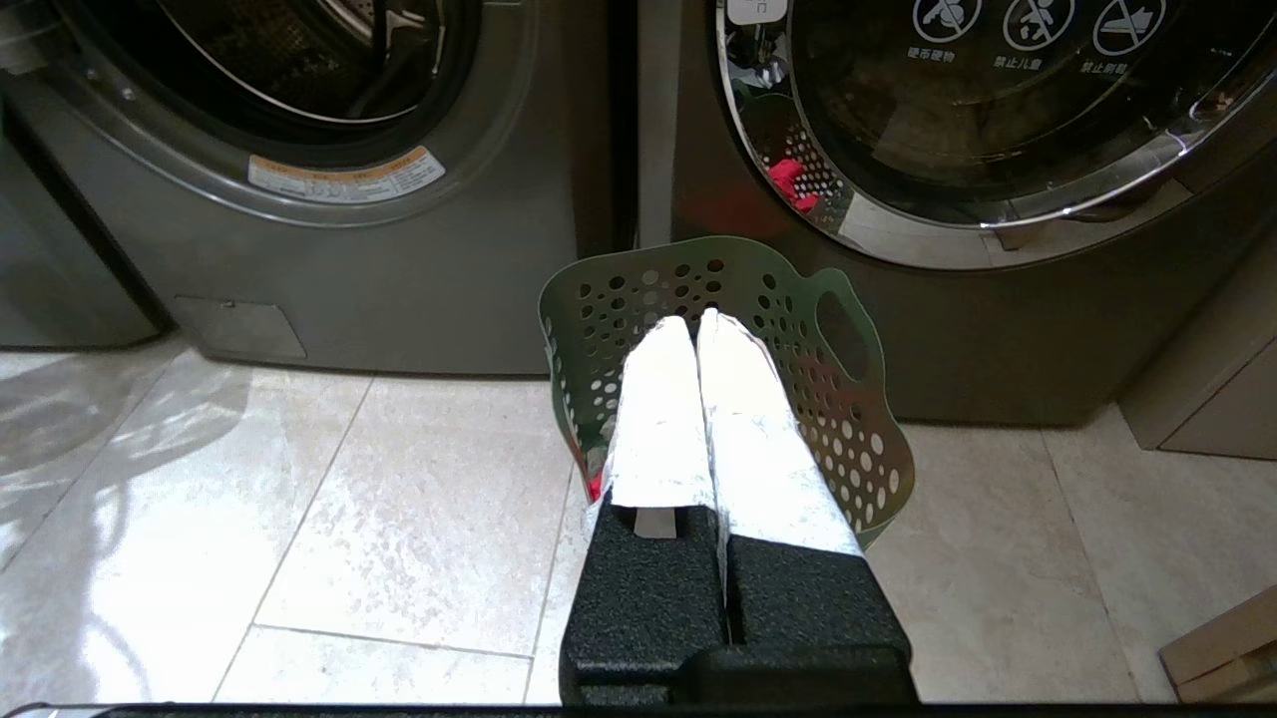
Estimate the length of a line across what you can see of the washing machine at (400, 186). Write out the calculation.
Real size ≈ 63.2 cm
Edge pixels: (75, 186), (612, 186)
Apparent size = 612 - 75 = 537 px
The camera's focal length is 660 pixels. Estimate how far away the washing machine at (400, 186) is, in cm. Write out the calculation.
Depth = focal length × real size / apparent size = 660 × 63.2 / 537 = 77.7 cm
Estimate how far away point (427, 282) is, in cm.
82.8
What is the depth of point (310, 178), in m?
0.750
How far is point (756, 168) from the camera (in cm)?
65.6
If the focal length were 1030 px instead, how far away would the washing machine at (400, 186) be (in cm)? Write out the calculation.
Depth = focal length × real size / apparent size = 1030 × 63.2 / 537 = 121.2 cm
